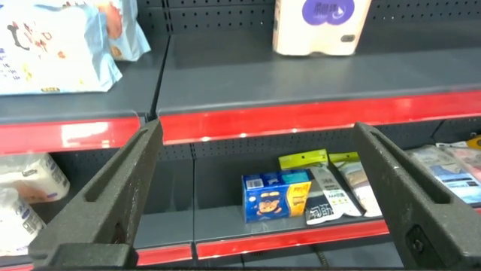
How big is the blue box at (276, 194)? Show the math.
Physical span: about 16.4 cm
Endpoints: (242, 199), (308, 191)
Span in pixels = sqrt((308 - 242)^2 + (199 - 191)^2) = 66 px
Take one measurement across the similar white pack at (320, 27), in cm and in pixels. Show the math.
Physical span: about 15.6 cm
Endpoints: (274, 27), (362, 27)
Span in pixels = 362 - 274 = 88 px
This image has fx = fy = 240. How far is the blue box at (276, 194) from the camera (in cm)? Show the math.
Depth = focal length * physical span / span in pixels = 240 * 16.4 / 66 = 59.6 cm
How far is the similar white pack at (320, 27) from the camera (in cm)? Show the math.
Depth = focal length * physical span / span in pixels = 240 * 15.6 / 88 = 42.5 cm
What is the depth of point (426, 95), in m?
0.366
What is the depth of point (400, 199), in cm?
8.8
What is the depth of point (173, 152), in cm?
79.8
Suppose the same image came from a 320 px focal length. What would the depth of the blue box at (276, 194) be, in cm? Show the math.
Depth = focal length * physical span / span in pixels = 320 * 16.4 / 66 = 79.5 cm
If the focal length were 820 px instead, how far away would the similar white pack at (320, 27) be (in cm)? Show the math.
Depth = focal length * physical span / span in pixels = 820 * 15.6 / 88 = 145.4 cm
